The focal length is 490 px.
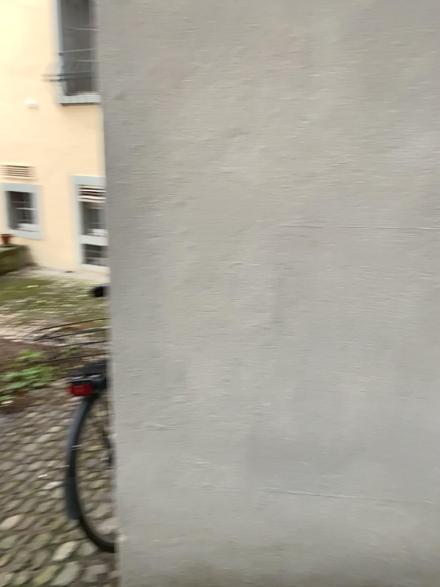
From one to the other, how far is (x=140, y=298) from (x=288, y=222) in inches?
19.1

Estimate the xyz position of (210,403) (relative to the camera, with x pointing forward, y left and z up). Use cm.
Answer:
(150, 3, -36)

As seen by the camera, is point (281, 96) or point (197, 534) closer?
point (281, 96)

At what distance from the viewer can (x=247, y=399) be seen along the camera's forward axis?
1484 mm

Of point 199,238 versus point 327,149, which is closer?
point 327,149

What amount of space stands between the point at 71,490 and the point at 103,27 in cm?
182

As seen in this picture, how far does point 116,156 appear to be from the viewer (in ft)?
4.44

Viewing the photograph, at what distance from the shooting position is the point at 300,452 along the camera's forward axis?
4.95 ft

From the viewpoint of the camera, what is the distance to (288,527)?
159 cm

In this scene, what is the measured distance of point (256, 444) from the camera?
4.99ft

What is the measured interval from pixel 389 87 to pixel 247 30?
0.38 meters

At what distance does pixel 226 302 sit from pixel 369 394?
1.62 feet

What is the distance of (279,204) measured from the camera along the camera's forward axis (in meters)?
1.32

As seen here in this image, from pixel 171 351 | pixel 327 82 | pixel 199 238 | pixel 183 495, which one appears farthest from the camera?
pixel 183 495

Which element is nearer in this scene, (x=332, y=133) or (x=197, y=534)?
(x=332, y=133)

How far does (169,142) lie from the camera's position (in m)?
1.31

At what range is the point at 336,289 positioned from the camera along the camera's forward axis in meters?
1.36

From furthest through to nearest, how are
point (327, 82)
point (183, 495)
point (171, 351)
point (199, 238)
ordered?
point (183, 495)
point (171, 351)
point (199, 238)
point (327, 82)

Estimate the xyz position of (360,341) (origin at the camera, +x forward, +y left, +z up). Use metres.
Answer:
(1.39, -0.40, -0.16)

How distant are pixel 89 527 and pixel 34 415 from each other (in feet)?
5.04

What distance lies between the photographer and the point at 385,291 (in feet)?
4.41

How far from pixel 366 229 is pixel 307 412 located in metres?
0.57

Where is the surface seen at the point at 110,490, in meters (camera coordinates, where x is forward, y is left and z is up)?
(2.35, 0.52, -0.98)
